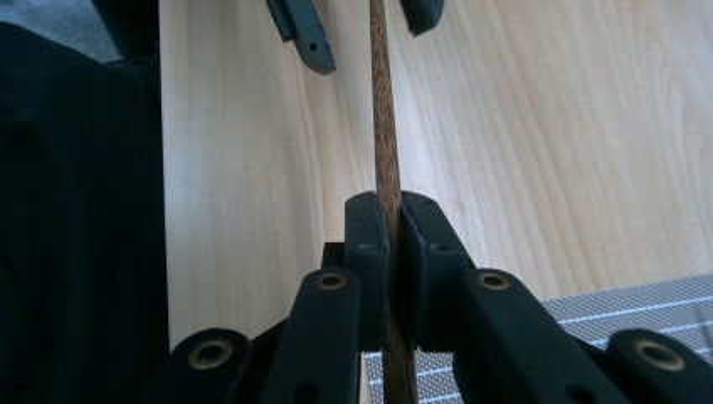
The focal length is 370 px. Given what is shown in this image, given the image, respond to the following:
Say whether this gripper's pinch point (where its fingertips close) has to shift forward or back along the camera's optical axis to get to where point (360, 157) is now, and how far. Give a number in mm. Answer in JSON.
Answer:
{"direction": "forward", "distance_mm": 106}

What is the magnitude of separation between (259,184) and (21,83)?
183mm

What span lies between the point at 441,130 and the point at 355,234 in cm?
16.1

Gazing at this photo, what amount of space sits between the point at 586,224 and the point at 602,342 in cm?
6.5

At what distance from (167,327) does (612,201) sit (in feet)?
0.92

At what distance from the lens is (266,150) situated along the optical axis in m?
0.22

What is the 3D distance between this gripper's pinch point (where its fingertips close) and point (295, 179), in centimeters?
11.1

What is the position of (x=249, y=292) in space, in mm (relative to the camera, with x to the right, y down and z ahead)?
(-56, 48, 193)

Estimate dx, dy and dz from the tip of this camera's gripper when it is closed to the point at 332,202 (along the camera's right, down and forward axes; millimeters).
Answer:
(-22, -6, 97)

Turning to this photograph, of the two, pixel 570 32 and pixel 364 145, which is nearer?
pixel 364 145

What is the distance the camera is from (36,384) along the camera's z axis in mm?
184

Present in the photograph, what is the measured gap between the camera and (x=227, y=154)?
0.21 metres

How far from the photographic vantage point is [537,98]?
0.23 meters

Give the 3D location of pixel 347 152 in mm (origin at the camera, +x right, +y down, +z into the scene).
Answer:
(-5, -29, 219)

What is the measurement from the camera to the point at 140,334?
0.722 feet

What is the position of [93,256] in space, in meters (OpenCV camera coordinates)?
(-0.154, 0.033, 0.214)

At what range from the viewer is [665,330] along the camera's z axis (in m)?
0.20

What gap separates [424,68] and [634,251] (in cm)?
16.7

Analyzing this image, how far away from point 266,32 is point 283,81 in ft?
0.13

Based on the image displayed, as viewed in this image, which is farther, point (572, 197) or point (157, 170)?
point (157, 170)

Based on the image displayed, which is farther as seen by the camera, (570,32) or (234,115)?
(570,32)

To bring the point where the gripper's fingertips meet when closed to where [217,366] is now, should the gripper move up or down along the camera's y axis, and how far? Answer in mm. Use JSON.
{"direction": "down", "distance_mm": 17}

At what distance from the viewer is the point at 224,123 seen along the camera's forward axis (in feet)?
0.72

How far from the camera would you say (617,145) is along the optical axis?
22.8cm

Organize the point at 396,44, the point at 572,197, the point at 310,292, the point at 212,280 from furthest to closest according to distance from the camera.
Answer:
the point at 396,44 → the point at 572,197 → the point at 212,280 → the point at 310,292

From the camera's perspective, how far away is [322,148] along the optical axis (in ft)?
0.72

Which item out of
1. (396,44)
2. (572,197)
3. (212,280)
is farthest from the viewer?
(396,44)
